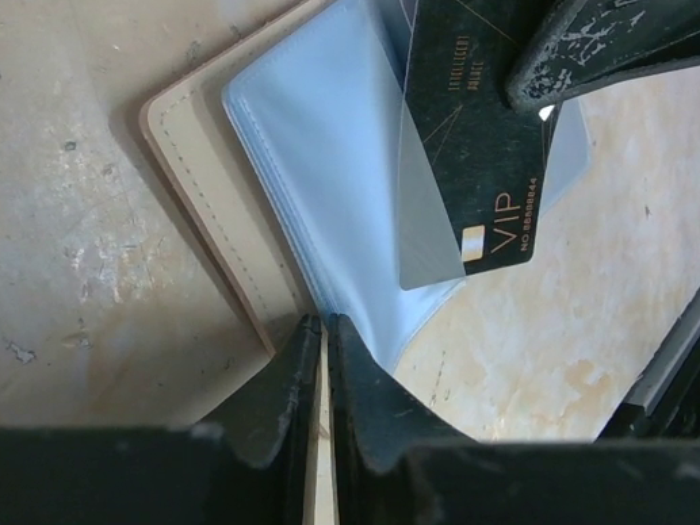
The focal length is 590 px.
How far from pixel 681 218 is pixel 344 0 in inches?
11.92

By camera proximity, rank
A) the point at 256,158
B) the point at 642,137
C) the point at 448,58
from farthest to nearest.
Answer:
the point at 642,137 → the point at 448,58 → the point at 256,158

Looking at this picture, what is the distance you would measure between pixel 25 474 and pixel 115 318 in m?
0.09

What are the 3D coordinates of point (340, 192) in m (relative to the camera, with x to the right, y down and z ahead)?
(-0.003, -0.018, 0.149)

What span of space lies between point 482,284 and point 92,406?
142 mm

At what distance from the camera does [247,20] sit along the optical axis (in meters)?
0.14

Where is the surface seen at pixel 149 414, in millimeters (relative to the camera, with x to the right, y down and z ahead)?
(-44, 33, 126)

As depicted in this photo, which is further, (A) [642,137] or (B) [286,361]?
(A) [642,137]

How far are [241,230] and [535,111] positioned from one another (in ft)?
0.29

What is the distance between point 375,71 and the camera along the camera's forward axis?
15.1 centimetres

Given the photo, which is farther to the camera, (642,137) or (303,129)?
(642,137)

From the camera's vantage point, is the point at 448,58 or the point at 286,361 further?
the point at 448,58

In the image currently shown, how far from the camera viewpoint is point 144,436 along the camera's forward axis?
0.03 m

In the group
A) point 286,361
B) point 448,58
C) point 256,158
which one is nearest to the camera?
point 286,361

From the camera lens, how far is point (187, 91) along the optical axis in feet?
0.41

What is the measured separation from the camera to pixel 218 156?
0.13 m

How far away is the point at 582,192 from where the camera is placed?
26.7 centimetres

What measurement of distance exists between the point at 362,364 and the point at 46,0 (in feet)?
0.29

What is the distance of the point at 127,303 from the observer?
121 millimetres

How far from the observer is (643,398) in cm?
34.0

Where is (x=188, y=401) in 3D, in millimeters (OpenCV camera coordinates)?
(-37, 32, 133)

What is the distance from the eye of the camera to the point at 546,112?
0.551ft

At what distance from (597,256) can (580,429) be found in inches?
3.26
